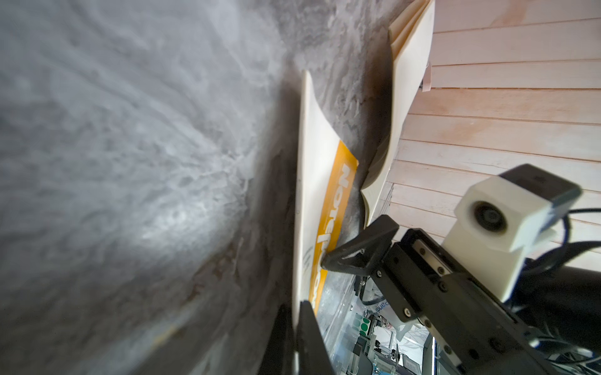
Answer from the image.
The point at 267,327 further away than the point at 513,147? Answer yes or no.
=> no
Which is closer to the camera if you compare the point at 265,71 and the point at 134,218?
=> point at 134,218
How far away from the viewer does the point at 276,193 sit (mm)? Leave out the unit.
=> 101
